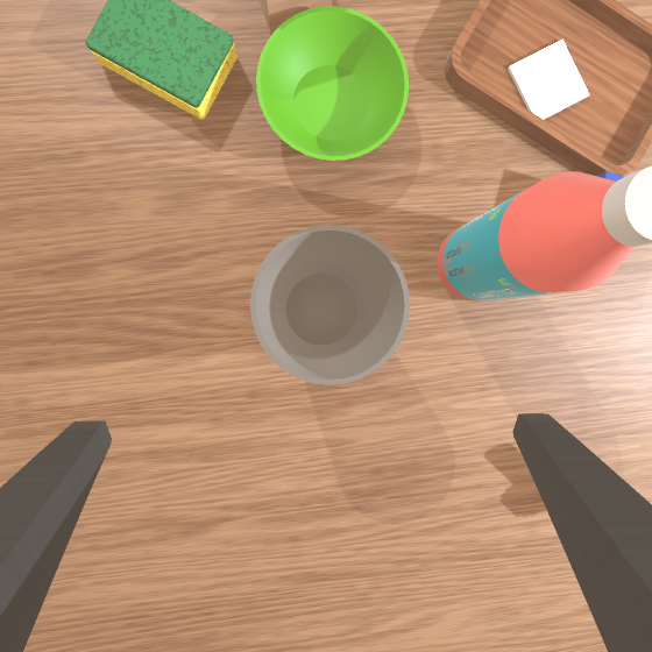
the tray located at (599, 59) observed depth: 13.9 inches
camera range to the bottle located at (550, 238): 8.2 inches
range to the tile located at (548, 80): 13.6 inches
the bowl located at (332, 83) camera range: 13.3 inches
